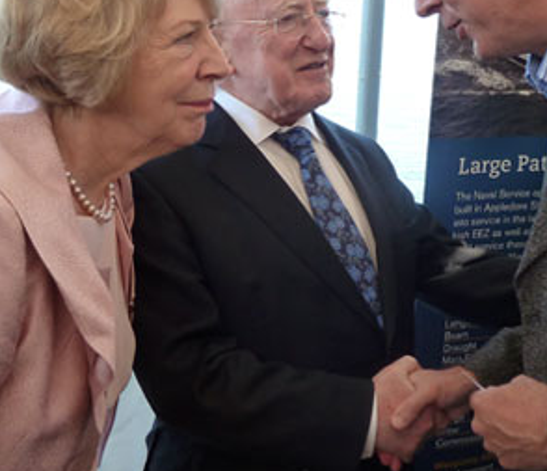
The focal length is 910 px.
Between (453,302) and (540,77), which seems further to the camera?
(453,302)

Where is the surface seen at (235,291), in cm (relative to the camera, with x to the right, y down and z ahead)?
(-7, 11, 177)

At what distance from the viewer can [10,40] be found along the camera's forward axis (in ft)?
4.69

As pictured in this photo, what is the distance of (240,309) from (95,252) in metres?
0.34

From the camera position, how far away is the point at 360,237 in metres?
1.91

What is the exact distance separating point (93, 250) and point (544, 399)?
0.76 metres

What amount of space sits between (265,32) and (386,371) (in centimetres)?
79

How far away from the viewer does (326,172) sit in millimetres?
2010

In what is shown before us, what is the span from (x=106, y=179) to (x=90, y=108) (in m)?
0.13

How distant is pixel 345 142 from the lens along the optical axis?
2112mm

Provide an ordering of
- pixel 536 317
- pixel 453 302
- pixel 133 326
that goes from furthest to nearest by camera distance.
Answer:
1. pixel 453 302
2. pixel 133 326
3. pixel 536 317

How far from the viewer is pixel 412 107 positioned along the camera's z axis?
303cm

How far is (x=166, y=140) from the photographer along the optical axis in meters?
1.57

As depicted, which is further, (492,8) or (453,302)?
(453,302)

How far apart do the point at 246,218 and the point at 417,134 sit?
4.55 feet

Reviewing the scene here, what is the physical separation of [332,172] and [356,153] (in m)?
0.11

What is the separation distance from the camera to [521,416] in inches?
50.4

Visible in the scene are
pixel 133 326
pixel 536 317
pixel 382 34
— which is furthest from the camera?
pixel 382 34

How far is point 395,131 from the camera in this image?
116 inches

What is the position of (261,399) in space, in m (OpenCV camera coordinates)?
(-0.02, 0.30, 1.69)

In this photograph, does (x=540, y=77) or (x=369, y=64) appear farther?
(x=369, y=64)

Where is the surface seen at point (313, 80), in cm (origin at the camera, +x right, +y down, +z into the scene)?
(9, -34, 200)

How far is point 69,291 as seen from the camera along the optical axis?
4.33 ft
